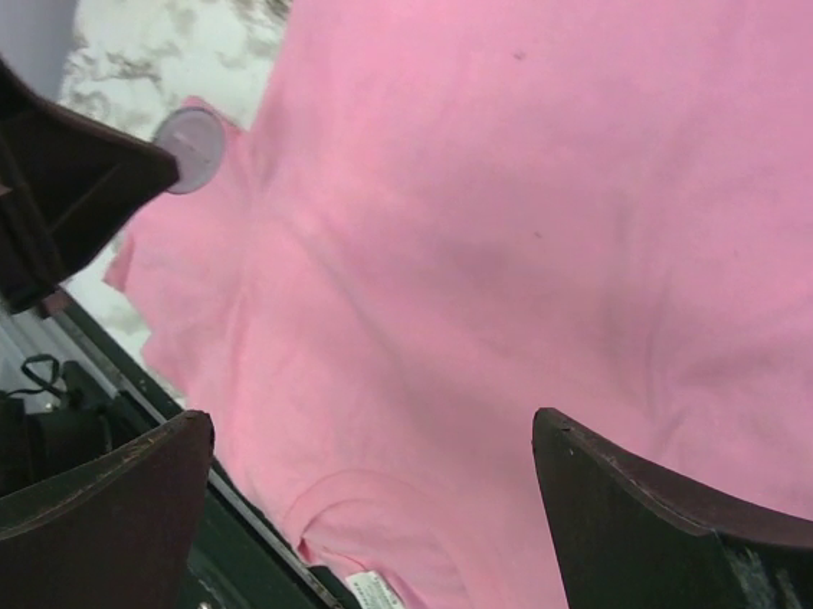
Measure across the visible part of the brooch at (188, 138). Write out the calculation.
True size ≈ 3.6 cm
Edge pixels: (181, 110), (202, 185)
Size in pixels = √((202 − 181)² + (185 − 110)²) = 78 px
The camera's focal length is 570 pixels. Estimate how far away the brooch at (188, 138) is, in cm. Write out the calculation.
Depth = focal length × true size / size in pixels = 570 × 3.6 / 78 = 26.3 cm
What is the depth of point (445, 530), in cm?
29.5
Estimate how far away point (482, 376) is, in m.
0.283
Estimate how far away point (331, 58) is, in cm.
34.4
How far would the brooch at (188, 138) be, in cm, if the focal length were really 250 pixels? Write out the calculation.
Depth = focal length × true size / size in pixels = 250 × 3.6 / 78 = 11.5 cm
